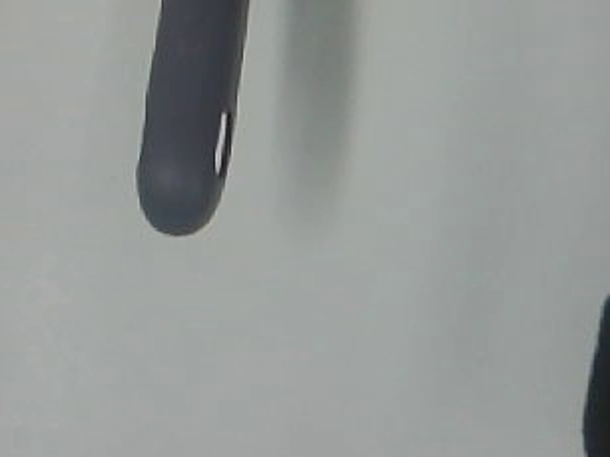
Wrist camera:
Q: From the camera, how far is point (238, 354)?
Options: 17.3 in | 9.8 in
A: 17.3 in
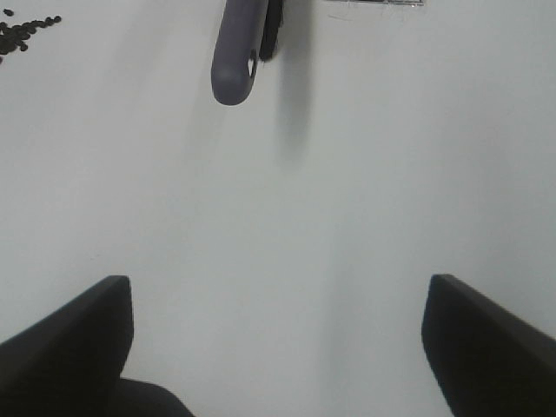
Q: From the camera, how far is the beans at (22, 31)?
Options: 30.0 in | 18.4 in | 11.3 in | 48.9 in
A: 18.4 in
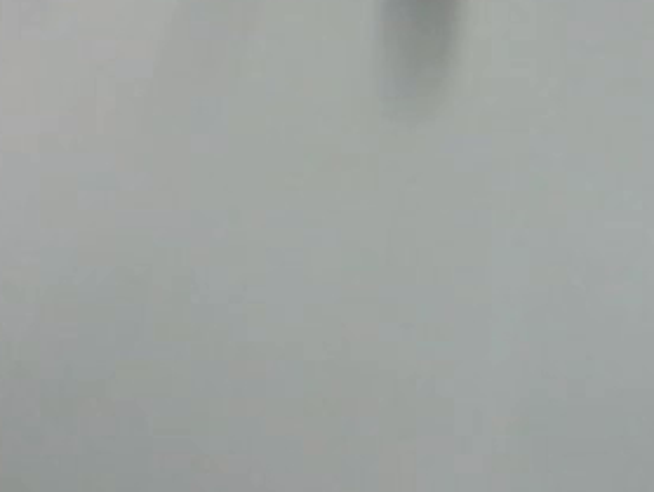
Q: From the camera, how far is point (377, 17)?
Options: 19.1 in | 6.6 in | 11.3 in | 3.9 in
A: 19.1 in
